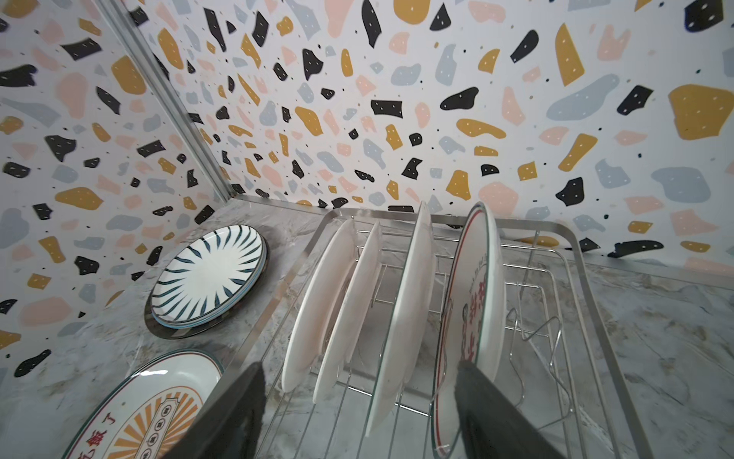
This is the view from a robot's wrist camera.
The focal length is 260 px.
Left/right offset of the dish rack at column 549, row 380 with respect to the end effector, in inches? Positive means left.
-8.2

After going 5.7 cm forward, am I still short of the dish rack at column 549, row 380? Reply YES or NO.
YES.

